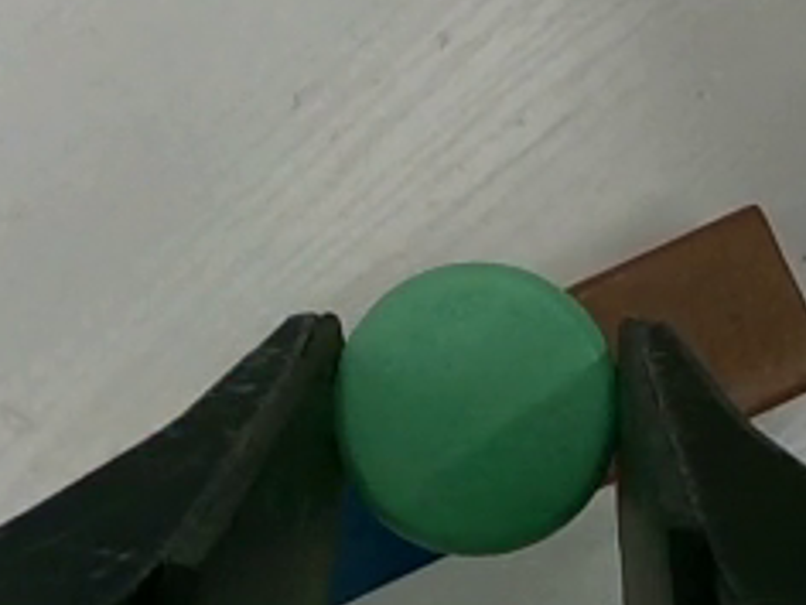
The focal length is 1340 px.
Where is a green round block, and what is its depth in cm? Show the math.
Location: (476, 381)
Endpoints: (476, 264), (476, 552)
Span in the image = 552 - 264 = 288 px
Actual span ≈ 3.0 cm
Depth = focal length · actual span / span in the image = 1340 · 3.0 / 288 = 14.0 cm
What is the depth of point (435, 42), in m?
0.27
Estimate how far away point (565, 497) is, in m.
0.14
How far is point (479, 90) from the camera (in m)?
0.27
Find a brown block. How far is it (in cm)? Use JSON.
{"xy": [718, 285], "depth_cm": 21.0}
